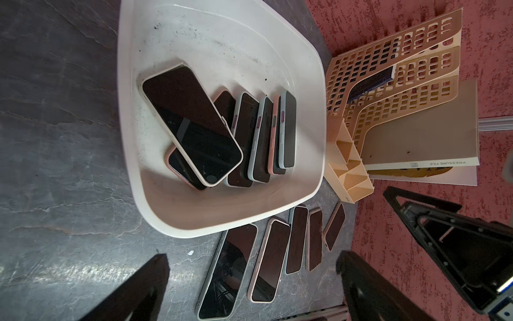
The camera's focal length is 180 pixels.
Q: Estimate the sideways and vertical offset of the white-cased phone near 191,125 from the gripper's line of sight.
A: Needs 83 millimetres left and 18 millimetres up to point at the white-cased phone near 191,125.
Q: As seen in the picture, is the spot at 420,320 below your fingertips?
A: Yes.
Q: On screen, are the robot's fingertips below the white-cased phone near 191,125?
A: Yes.
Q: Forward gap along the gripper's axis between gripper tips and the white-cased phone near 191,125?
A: That'd be 167 millimetres.
